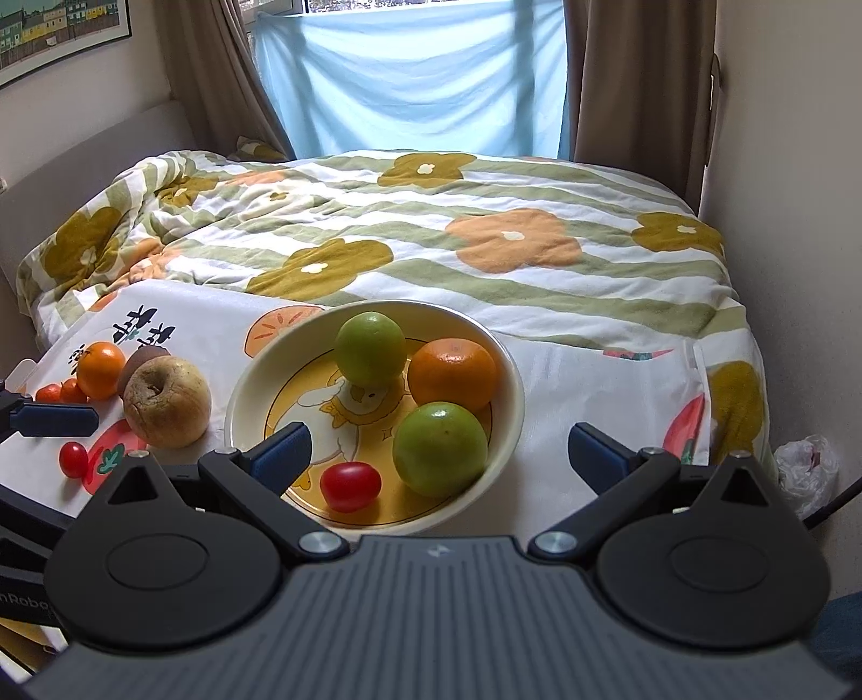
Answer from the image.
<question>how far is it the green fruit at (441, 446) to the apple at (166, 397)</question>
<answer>19.3 centimeters</answer>
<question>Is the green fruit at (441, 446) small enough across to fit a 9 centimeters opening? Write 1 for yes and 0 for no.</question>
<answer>1</answer>
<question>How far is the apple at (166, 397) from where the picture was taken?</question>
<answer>23.1 centimeters</answer>
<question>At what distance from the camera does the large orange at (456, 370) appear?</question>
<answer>24.4 centimeters</answer>
